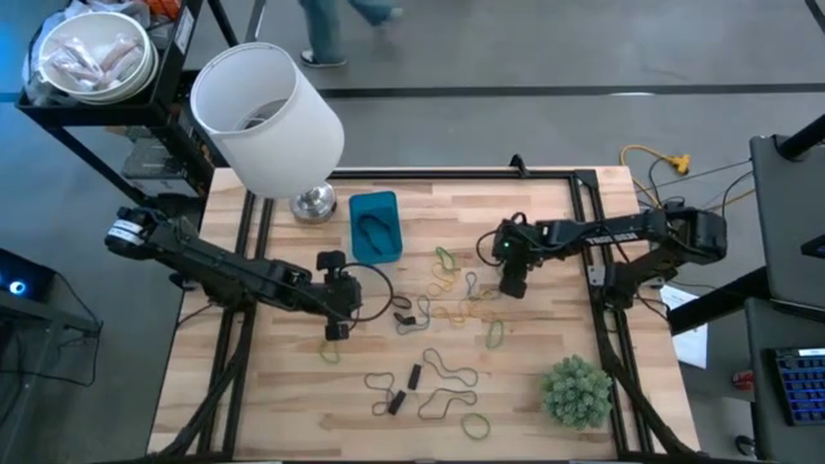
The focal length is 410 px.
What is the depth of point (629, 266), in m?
0.871
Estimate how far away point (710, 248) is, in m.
0.662
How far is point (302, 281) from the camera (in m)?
0.749
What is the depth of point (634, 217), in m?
0.725
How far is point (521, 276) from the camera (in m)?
0.988
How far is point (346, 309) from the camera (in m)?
0.867
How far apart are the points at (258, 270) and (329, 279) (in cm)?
18.7
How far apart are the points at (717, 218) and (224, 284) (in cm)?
94.5
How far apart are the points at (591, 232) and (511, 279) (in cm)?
24.3
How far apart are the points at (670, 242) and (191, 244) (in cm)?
80.0
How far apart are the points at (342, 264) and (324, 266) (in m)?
0.042
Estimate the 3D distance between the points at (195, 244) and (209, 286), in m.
0.219
